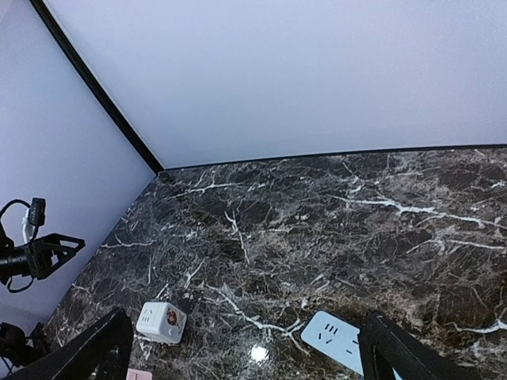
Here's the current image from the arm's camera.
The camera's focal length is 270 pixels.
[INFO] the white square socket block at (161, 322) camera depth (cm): 36.8
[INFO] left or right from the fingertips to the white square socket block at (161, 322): left
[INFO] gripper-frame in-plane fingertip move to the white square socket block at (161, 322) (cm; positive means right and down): (-13.0, 25.3)
